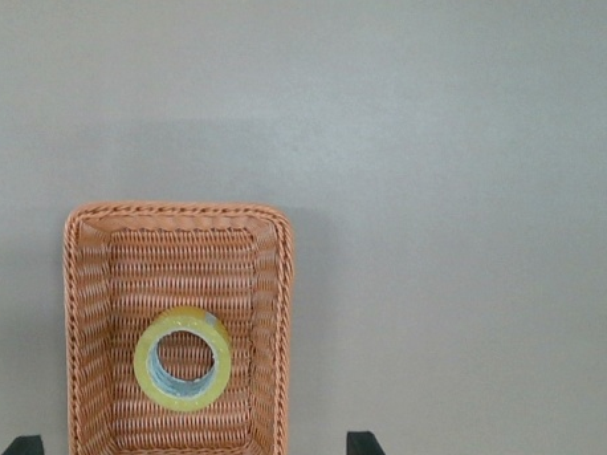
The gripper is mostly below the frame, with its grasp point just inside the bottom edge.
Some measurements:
I'm the arm. In my wrist camera, how far is the basket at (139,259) above or below where I'm pointing in millimeters?
up by 4 millimeters
What distance is the basket from the camera at in millimeters?
600 millimeters
Looking at the gripper, is the basket off to its left or its right?
left
What's the range from the camera to the tape in millimeters?
586 millimeters
The tape: left or right of the hand?
left
